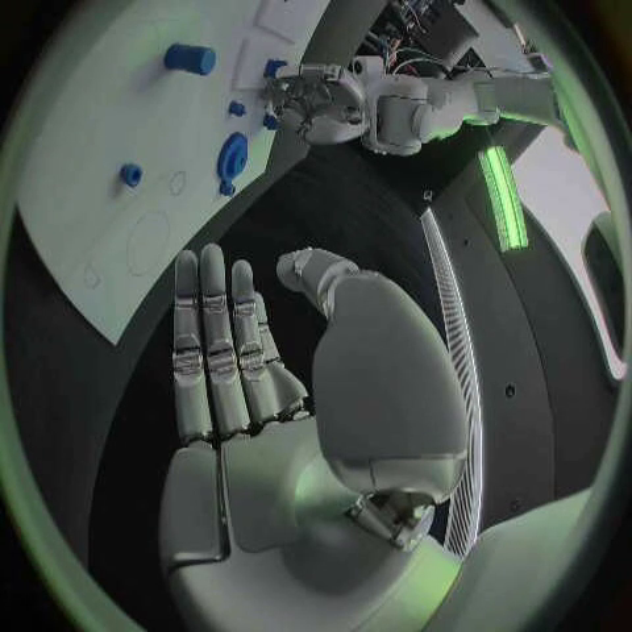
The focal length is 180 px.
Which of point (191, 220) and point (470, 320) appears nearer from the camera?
point (191, 220)

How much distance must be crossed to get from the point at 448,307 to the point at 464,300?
0.508 ft

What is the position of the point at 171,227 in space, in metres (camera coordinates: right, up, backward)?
(-0.165, 0.085, -0.161)

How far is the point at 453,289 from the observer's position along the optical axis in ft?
4.264

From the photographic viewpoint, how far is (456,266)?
4.441ft

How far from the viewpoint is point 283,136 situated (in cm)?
33.6

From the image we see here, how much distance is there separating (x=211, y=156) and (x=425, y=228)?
264.6cm

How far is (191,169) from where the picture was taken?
145 mm

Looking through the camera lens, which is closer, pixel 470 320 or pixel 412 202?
pixel 470 320

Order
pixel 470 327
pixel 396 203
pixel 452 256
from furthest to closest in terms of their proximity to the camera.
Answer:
pixel 396 203, pixel 452 256, pixel 470 327

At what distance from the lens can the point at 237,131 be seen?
0.587ft

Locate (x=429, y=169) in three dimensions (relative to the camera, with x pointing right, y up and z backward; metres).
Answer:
(1.712, 1.705, -1.874)

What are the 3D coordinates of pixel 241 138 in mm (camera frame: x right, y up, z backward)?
(-95, 194, -184)

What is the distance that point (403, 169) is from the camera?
203.1cm

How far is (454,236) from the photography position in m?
1.490

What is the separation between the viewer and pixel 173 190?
134 mm

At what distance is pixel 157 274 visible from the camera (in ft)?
0.550

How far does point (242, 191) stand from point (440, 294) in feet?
5.790

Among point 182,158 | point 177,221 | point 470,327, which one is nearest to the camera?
point 182,158

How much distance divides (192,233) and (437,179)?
3.029 metres

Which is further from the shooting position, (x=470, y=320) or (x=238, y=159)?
(x=470, y=320)

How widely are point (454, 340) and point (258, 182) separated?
4.956 ft

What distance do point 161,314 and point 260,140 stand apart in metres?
0.286
